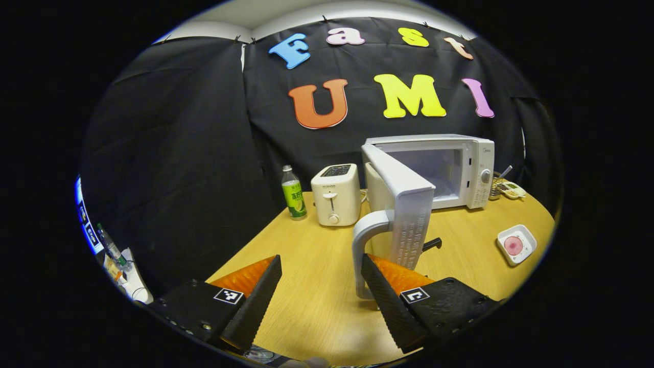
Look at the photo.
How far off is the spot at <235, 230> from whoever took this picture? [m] 0.721 m
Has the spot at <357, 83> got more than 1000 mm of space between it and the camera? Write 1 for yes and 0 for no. 0
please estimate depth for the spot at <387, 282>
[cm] 8.8 cm
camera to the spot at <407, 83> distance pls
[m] 0.595 m
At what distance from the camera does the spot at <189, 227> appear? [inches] 20.6 in
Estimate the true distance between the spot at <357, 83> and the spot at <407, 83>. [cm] 26.8 cm
